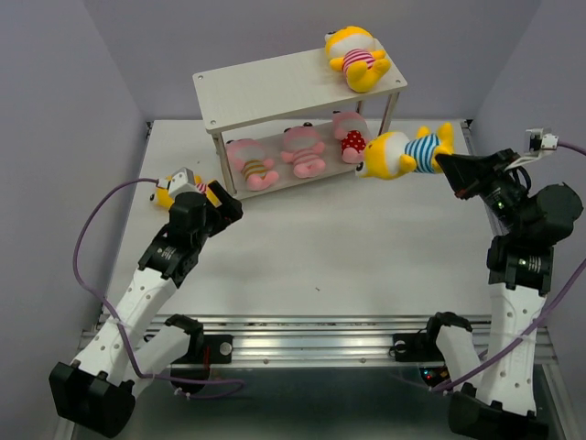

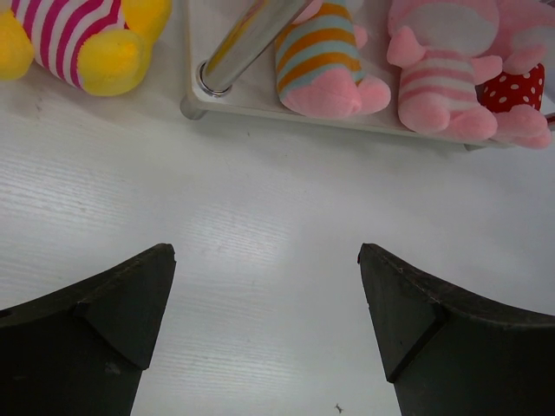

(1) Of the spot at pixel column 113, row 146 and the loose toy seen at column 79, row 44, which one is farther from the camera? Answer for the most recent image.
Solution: The spot at pixel column 113, row 146.
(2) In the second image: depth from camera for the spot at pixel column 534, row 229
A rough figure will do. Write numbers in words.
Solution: Six hundred forty-six millimetres.
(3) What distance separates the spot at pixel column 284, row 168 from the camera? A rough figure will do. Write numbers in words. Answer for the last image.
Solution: Three hundred seventy-six millimetres.
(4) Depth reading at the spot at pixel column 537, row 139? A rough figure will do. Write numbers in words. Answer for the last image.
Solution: Four hundred twenty-seven millimetres.
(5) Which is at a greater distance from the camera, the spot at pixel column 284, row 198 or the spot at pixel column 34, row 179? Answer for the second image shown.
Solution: The spot at pixel column 284, row 198.
